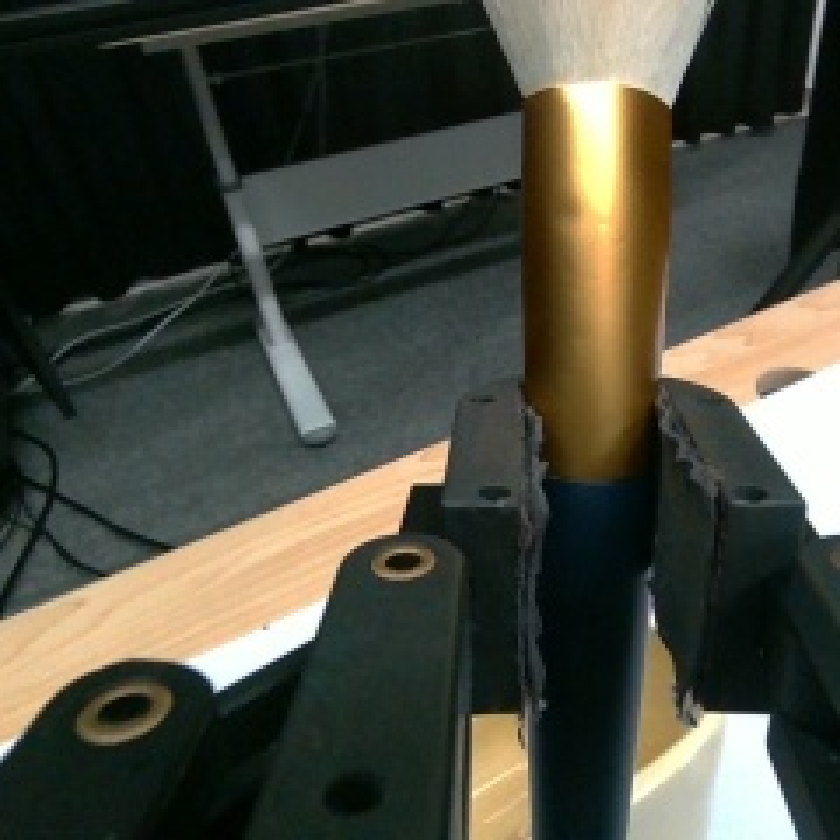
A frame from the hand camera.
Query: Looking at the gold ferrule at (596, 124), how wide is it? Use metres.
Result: 0.017 metres.
